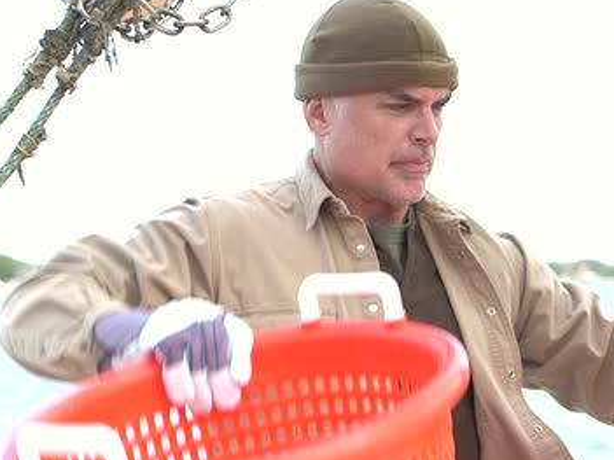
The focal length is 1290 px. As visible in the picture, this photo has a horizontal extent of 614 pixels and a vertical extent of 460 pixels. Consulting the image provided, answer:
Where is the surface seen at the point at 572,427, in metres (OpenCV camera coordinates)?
(4.14, 3.08, 20.10)

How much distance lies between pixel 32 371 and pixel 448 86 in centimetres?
84

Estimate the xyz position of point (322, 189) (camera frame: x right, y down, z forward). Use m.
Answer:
(0.03, -0.07, 2.09)

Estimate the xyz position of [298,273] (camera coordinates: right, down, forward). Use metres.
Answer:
(-0.01, 0.07, 2.02)

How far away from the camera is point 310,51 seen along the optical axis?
2.18 meters

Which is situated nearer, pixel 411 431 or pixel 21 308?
pixel 411 431

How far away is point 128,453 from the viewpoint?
1389 millimetres

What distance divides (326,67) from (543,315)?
565mm

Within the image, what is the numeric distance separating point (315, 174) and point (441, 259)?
0.25m

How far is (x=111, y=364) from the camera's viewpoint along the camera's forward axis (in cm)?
149

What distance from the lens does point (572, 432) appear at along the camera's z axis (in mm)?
19333

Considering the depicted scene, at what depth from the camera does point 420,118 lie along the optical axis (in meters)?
2.11

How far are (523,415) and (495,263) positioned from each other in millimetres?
277

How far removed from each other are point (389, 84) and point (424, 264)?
0.31 metres

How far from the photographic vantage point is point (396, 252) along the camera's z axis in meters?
2.18

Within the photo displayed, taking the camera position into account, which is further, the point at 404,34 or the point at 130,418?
the point at 404,34

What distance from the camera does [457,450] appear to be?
2.05m

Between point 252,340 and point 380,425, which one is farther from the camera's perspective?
point 252,340

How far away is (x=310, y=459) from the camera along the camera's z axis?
100 cm

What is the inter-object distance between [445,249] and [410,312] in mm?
130

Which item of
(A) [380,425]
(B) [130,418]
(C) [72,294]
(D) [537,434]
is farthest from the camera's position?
(D) [537,434]

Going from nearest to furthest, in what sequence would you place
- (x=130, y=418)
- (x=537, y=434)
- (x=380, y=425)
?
(x=380, y=425) → (x=130, y=418) → (x=537, y=434)

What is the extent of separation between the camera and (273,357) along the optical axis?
1507mm
